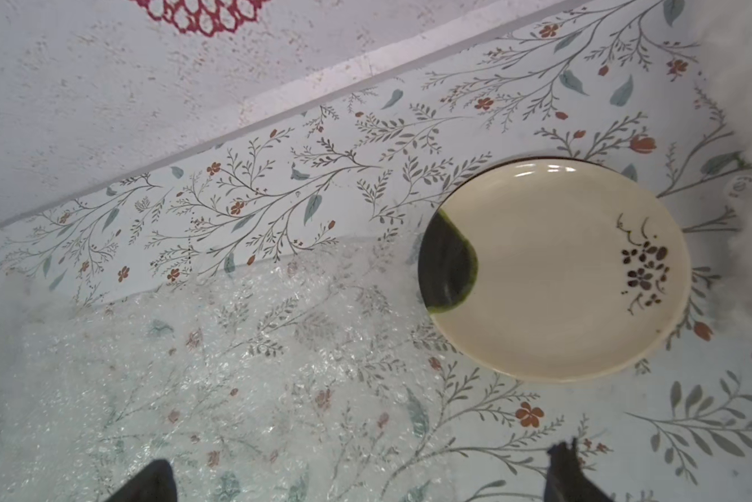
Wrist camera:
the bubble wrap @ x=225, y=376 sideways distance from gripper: 117 millimetres left
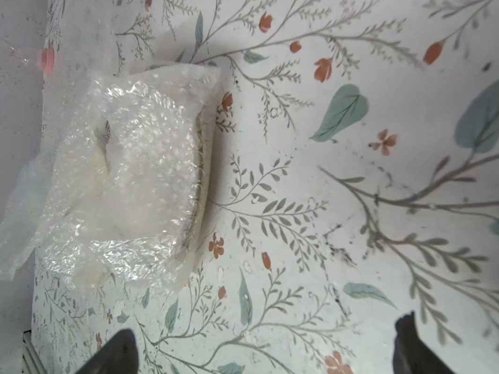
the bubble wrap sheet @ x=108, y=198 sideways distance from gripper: 115 millimetres left
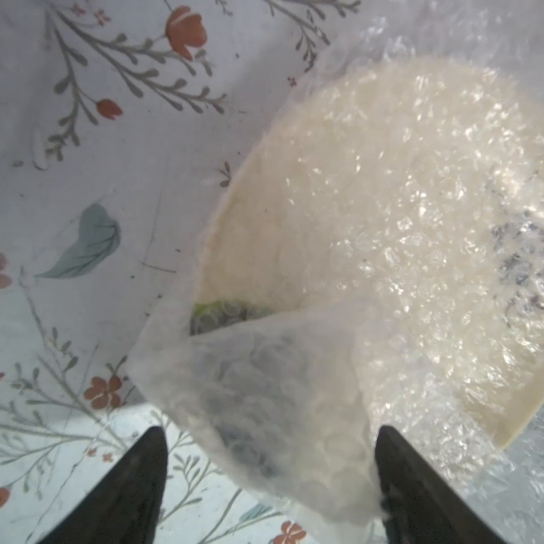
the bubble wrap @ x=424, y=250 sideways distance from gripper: 56 millimetres right
